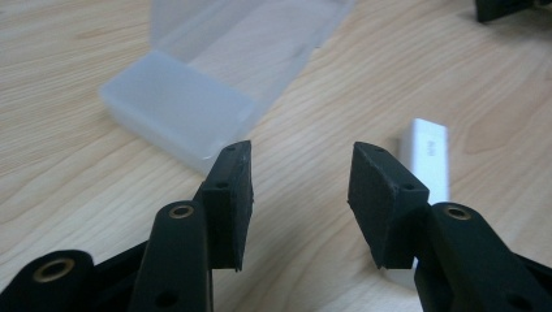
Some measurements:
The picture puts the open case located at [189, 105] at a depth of 5.7 inches.
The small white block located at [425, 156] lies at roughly 5.8 inches from the camera.
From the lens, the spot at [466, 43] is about 9.7 inches away.
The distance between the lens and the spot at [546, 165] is 7.1 inches.
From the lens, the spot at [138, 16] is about 8.7 inches away.
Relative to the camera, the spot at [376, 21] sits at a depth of 9.8 inches.
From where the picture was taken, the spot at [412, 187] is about 2.9 inches away.
